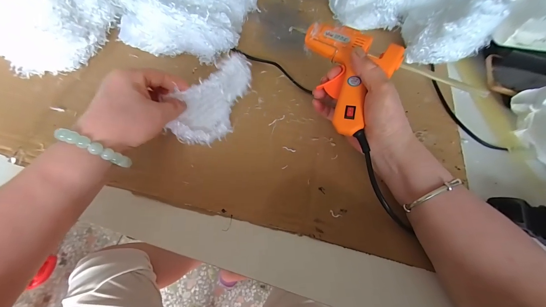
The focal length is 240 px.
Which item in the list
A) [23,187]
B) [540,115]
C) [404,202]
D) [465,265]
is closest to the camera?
[23,187]

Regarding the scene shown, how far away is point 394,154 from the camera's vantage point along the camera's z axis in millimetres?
257

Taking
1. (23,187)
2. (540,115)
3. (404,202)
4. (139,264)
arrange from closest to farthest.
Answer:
1. (23,187)
2. (404,202)
3. (540,115)
4. (139,264)

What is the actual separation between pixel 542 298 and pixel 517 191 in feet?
0.565

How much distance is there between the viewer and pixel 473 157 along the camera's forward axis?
33.4 centimetres

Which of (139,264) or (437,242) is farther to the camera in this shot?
(139,264)

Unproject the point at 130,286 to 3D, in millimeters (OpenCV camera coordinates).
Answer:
(-261, 244, 444)

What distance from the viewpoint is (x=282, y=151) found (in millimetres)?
309

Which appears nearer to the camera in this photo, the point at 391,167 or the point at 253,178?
the point at 391,167

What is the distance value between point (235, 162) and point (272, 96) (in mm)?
118

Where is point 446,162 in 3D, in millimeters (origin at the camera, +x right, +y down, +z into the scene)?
(228, 11, 319)

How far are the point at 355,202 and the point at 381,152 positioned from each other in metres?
0.062

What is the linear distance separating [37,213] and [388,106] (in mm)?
309

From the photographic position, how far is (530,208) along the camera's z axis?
0.276m

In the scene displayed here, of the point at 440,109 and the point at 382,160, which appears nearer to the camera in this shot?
the point at 382,160

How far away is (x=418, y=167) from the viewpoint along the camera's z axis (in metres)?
0.242

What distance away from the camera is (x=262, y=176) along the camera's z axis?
29.1 centimetres

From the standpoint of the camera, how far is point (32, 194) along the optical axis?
179mm

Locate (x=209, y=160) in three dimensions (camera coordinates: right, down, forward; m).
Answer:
(-0.077, 0.009, 0.295)

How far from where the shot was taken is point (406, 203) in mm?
254

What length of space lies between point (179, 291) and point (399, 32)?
40.88 inches

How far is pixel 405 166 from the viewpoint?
0.249 metres

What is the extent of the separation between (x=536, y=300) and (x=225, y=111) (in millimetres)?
338
